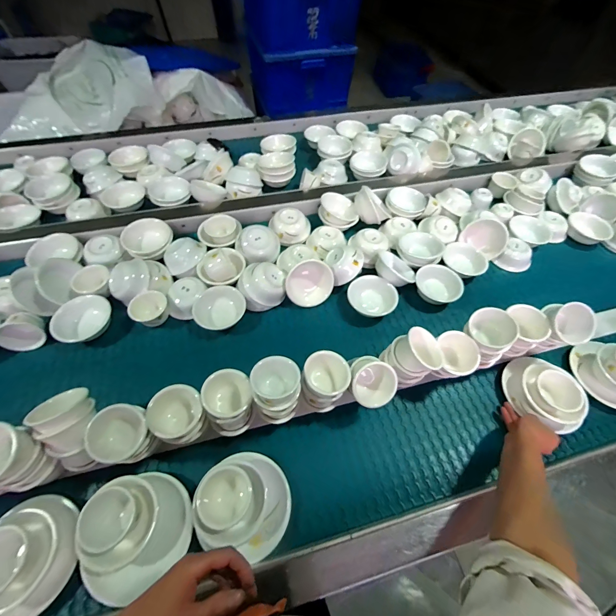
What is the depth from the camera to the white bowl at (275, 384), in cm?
47.2
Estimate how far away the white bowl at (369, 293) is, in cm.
69.1
